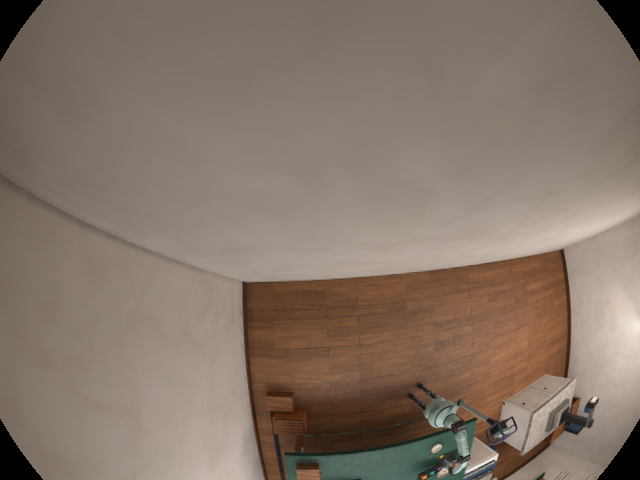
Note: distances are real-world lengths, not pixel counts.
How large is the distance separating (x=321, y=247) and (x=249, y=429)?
9.029ft

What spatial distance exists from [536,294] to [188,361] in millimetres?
5348

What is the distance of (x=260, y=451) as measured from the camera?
2.076m

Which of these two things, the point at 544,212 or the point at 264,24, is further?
the point at 544,212

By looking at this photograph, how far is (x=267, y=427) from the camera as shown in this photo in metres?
2.276

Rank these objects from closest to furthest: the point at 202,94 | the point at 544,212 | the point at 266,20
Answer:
1. the point at 266,20
2. the point at 202,94
3. the point at 544,212

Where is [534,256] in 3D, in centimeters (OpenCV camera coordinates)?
(424.6, 32.7, 289.2)

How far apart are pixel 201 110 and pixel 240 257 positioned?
1174mm

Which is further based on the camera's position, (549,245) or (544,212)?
(549,245)

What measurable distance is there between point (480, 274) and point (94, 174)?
4094 mm

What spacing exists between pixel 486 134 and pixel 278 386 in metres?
3.192

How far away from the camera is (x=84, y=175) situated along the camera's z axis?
336mm

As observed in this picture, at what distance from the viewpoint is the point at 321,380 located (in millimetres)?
2502

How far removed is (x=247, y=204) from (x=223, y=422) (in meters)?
2.241

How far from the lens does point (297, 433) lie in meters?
1.984

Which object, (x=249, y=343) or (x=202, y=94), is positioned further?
(x=249, y=343)

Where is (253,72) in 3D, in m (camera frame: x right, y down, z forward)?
(-0.093, -0.235, 0.238)

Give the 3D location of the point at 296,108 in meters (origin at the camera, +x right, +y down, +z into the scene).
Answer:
(-0.039, -0.216, 0.317)

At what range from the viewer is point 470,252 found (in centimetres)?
175.7

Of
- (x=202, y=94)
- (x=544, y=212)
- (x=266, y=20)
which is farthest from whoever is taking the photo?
(x=544, y=212)

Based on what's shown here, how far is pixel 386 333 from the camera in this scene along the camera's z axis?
2666 mm

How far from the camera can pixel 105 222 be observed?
0.632m

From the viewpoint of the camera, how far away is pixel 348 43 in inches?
7.99
